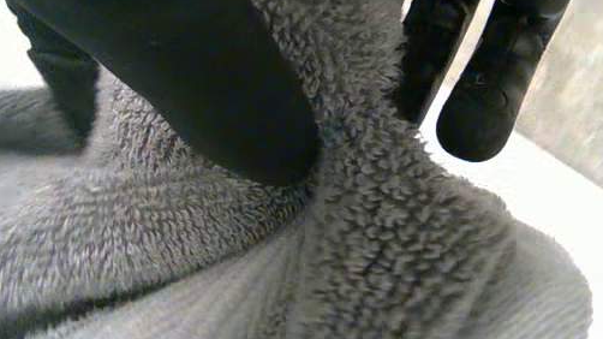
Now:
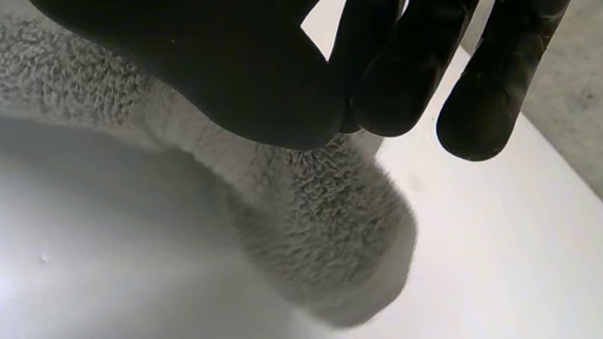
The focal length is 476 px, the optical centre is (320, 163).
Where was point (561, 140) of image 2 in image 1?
out of view
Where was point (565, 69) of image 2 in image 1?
out of view
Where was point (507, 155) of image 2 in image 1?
out of view
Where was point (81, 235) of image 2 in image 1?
out of view
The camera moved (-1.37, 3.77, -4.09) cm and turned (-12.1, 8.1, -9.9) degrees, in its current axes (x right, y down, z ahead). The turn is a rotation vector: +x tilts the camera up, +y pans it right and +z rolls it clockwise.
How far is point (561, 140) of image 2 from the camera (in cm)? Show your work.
In image 1: out of view, so can't triangulate
Estimated depth ≈ 63.9 cm
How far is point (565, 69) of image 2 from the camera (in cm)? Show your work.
In image 1: out of view, so can't triangulate
Estimated depth ≈ 61.7 cm
